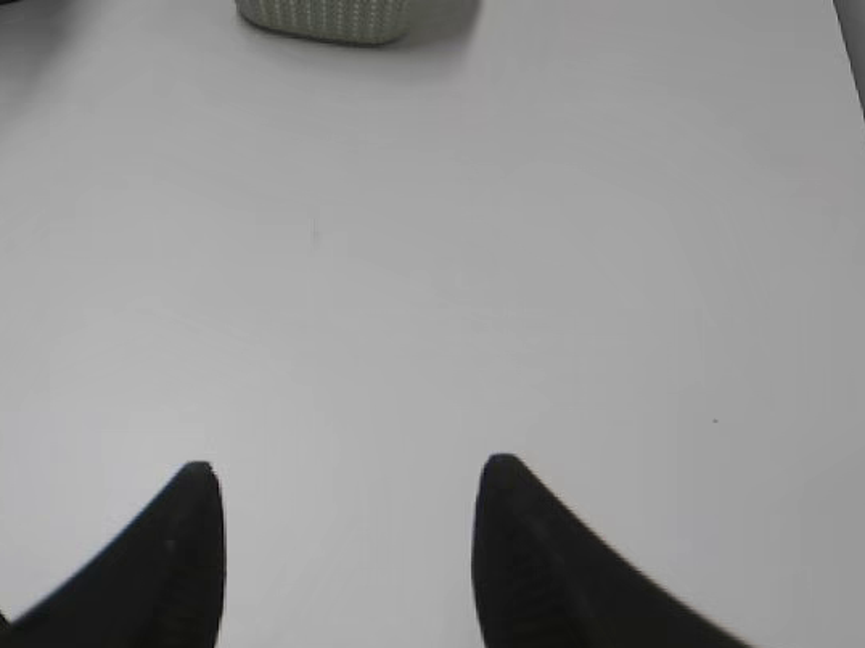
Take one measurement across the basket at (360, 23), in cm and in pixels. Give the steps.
Actual span ≈ 9.9 cm
Edge pixels: (253, 22), (409, 22)
Span in the image = 409 − 253 = 156 px
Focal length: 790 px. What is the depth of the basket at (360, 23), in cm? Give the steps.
Depth = focal length × actual span / span in the image = 790 × 9.9 / 156 = 50.1 cm
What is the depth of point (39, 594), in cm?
31.4
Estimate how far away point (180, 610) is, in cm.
9.3
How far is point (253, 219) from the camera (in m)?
0.42
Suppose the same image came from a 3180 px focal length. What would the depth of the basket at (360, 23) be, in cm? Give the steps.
Depth = focal length × actual span / span in the image = 3180 × 9.9 / 156 = 201.8 cm
